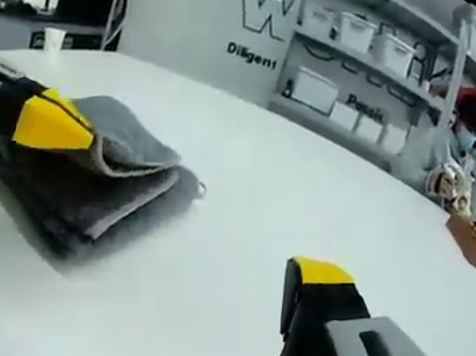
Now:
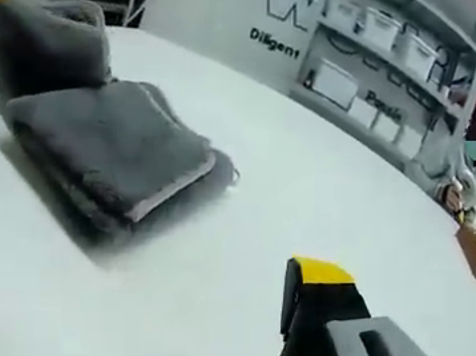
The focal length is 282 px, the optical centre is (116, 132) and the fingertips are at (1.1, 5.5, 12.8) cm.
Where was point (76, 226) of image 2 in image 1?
[44, 243]
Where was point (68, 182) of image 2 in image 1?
[34, 202]
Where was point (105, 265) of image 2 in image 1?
[73, 278]
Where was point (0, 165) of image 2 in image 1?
out of view
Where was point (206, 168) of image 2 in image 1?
[168, 184]
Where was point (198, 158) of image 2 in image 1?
[161, 175]
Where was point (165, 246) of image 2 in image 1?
[127, 260]
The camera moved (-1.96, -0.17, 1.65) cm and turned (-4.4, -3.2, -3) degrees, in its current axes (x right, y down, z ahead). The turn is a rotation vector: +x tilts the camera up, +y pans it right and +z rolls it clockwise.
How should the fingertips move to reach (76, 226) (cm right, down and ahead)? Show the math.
In image 1: (44, 243)
Lens distortion: too large to triangulate
Estimated depth ≈ 20.2 cm
Right of the camera ≈ -3.0 cm
Down from the camera ≈ 7.1 cm
From the fingertips = (right, down, depth) - fingertips = (-3.0, 7.1, 20.2) - (1.1, 5.5, 12.8) = (-4.1, 1.6, 7.4) cm
Would closing now pinch that exact spot? no
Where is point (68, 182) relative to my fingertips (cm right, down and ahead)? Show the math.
In image 1: (34, 202)
Lens distortion: too large to triangulate
Estimated depth ≈ 20.0 cm
Right of the camera ≈ -3.5 cm
Down from the camera ≈ 3.7 cm
From the fingertips = (right, down, depth) - fingertips = (-3.5, 3.7, 20.0) - (1.1, 5.5, 12.8) = (-4.6, -1.8, 7.2) cm
Would closing now pinch that exact spot? no
